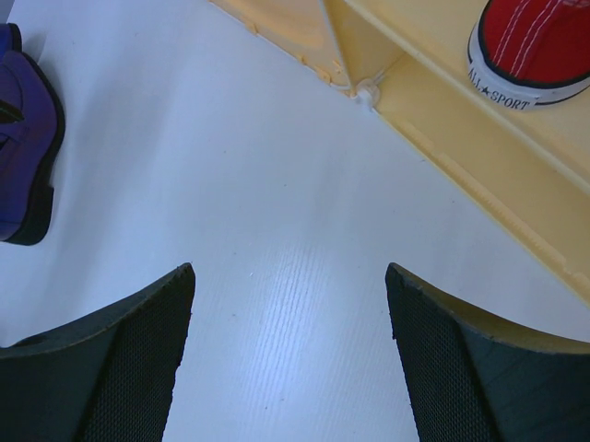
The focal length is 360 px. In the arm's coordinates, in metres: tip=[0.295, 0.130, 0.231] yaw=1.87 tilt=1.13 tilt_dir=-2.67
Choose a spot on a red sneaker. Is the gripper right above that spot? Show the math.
Red sneaker: pixel (529, 45)
Spot straight below the gripper: (367, 291)
Gap right in the picture ≈ 0.101 m
Gap up in the picture ≈ 0.087 m
Picture right, in the arm's axes = (cos(yaw), sin(yaw)) = (cos(1.87), sin(1.87)) = (-0.295, 0.956)
Picture up, in the arm's axes = (-sin(yaw), cos(yaw)) = (-0.956, -0.295)
Move = gap right * picture right + gap up * picture up = 0.101 * (-0.295, 0.956) + 0.087 * (-0.956, -0.295) = (-0.113, 0.071) m
Goal = tip + move = (0.295, 0.130) + (-0.113, 0.071) = (0.182, 0.201) m
Length of the move = sqrt((-0.113)^2 + 0.071^2) = 0.133 m
Lined up (within 0.02 m)? 0.133 >= 0.02, so no
